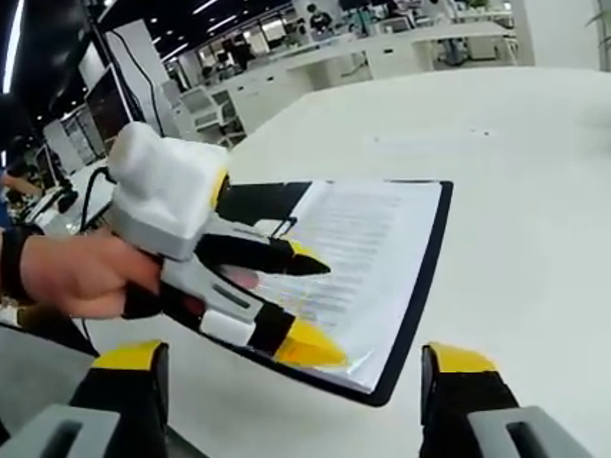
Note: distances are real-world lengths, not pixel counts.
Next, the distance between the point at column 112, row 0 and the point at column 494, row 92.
4.33 metres
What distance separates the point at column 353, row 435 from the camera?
0.19 metres
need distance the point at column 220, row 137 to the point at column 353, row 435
3.55 metres
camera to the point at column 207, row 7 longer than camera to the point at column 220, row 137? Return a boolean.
True
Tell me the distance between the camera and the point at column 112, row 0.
2.43 metres
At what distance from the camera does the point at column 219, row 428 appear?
0.23 metres
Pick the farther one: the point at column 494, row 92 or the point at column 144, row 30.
The point at column 144, row 30
